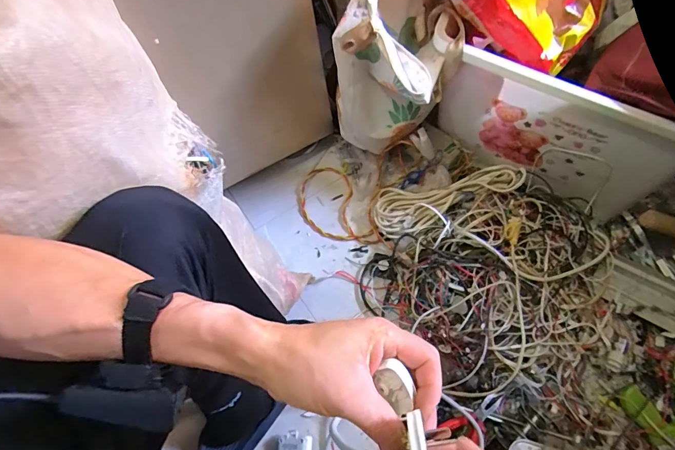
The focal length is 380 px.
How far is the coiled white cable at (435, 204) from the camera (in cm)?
79.2
